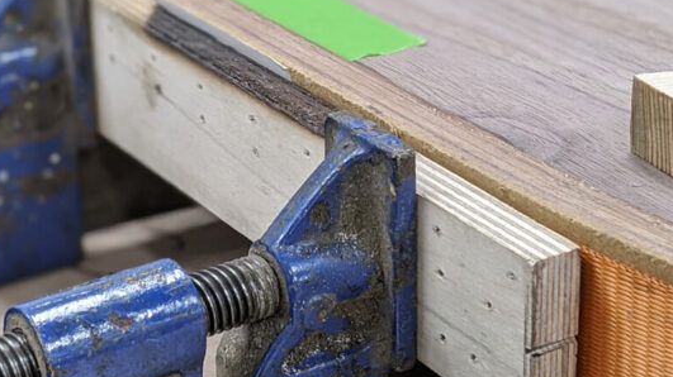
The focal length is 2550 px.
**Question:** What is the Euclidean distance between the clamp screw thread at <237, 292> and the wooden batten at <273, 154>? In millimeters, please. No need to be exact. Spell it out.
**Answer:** One hundred one millimetres

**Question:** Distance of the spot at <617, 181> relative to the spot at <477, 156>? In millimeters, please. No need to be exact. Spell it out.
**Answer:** Fifty-four millimetres

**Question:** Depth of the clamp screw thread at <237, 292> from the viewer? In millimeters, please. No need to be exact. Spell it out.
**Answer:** Nine hundred fifteen millimetres

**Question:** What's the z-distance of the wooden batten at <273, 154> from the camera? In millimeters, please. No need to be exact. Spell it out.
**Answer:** One thousand three millimetres

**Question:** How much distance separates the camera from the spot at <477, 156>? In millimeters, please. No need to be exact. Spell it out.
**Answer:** Nine hundred thirty-six millimetres

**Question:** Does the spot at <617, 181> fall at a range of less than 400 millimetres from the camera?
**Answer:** No

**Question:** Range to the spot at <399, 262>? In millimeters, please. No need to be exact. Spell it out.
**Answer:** Nine hundred thirty-seven millimetres

